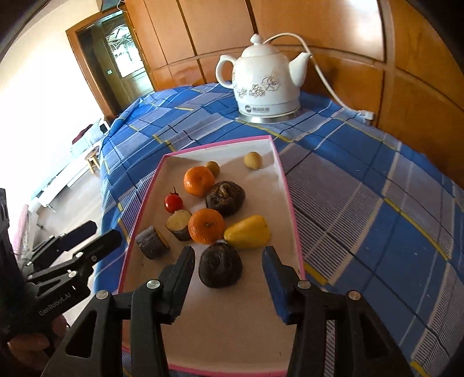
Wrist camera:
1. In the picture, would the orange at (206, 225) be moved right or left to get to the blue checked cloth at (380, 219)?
right
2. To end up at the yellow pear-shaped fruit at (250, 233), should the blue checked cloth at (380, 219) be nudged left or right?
left
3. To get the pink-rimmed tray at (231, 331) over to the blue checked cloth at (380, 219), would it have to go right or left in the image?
right
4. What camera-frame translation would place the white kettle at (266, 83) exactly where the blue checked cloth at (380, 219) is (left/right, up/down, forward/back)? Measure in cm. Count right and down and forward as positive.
[12.5, 24.8, -11.0]
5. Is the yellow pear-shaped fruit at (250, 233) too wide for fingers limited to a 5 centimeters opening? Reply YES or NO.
NO
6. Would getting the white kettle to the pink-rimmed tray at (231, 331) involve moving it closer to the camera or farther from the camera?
closer
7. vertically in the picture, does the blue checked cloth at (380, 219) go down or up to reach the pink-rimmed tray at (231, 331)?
down
